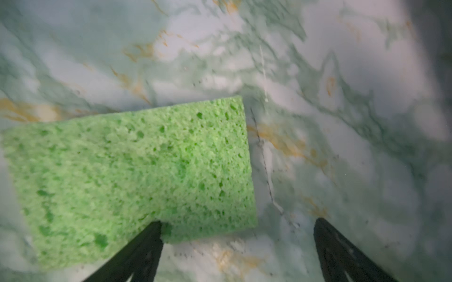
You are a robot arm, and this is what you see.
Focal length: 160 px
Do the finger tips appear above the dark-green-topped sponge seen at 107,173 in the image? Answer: no
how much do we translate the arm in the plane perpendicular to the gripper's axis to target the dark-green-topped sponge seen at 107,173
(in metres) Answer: 0.066 to the left; 0.036 up
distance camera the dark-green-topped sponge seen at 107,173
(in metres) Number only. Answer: 0.080
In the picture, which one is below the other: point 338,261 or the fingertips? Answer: point 338,261
